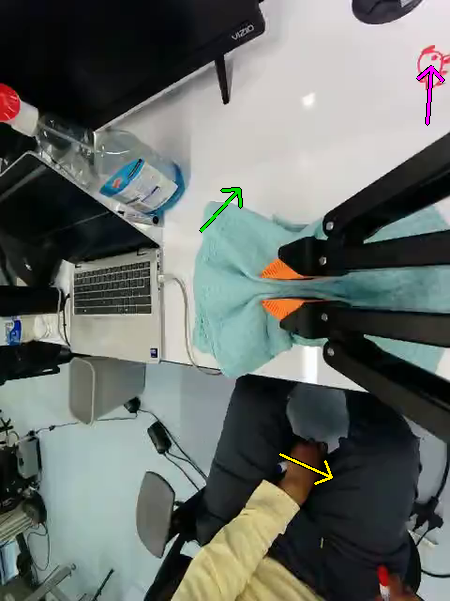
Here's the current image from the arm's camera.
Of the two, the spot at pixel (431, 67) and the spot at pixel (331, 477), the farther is the spot at pixel (331, 477).
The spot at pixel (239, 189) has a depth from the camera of 0.36 meters.
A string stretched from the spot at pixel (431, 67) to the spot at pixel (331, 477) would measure 0.69 meters.
